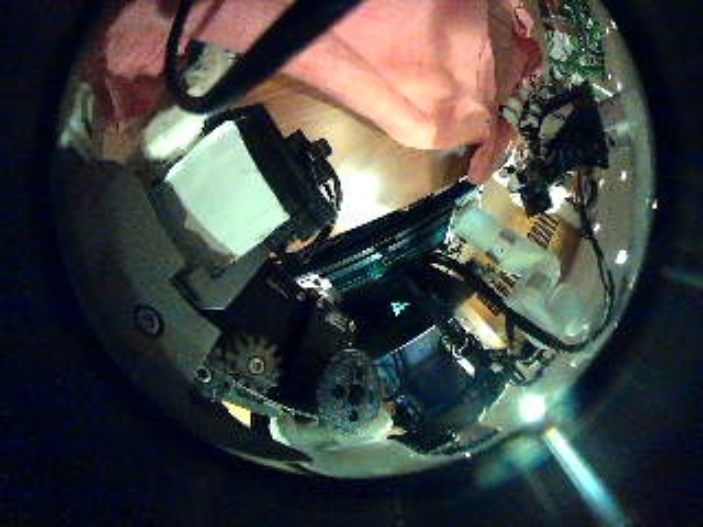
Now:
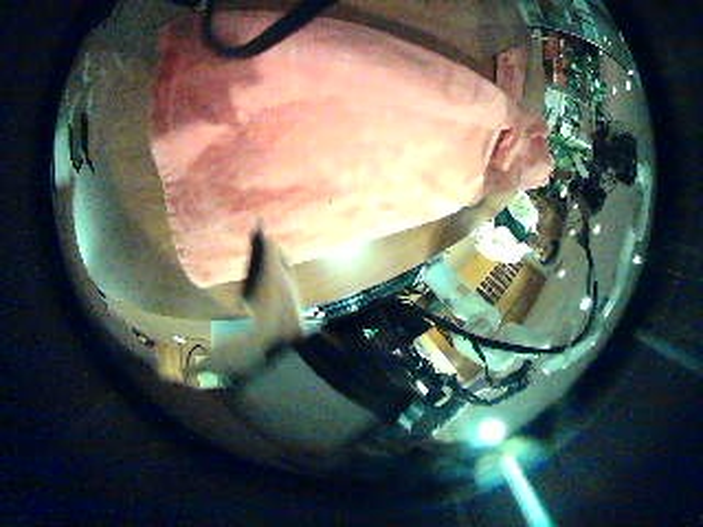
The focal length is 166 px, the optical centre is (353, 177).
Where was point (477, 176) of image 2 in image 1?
[472, 24]
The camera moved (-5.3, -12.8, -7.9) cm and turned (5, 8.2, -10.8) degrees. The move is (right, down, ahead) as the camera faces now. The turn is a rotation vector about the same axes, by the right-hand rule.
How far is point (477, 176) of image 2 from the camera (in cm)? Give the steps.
In image 1: (472, 24)
Lens distortion: too large to triangulate
Estimated depth ≈ 21.8 cm
